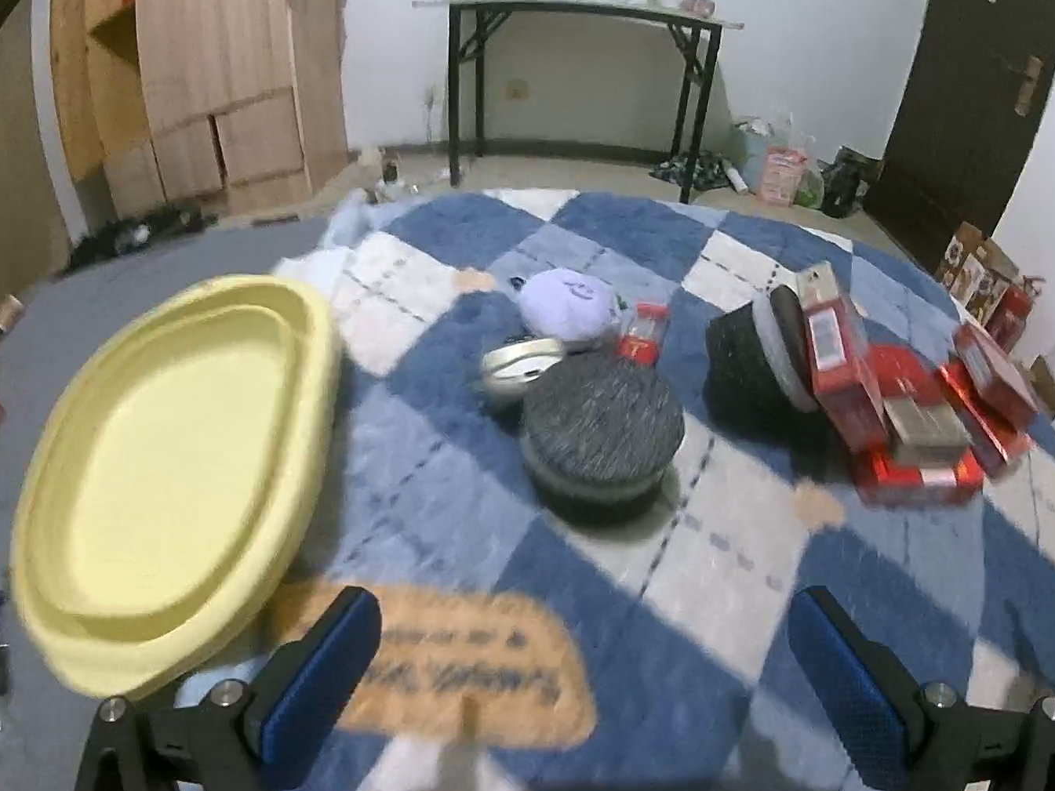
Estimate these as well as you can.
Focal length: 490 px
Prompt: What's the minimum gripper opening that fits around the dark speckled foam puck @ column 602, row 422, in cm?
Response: about 6.4 centimetres

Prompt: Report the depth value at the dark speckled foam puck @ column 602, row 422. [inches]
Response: about 7.9 inches

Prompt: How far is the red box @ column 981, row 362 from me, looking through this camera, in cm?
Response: about 25.0 centimetres

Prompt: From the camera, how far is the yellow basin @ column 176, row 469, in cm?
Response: about 21.9 centimetres

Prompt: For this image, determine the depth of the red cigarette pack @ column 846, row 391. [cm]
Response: about 19.2 centimetres

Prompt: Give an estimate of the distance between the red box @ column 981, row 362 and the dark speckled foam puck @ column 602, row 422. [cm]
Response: about 28.3 centimetres

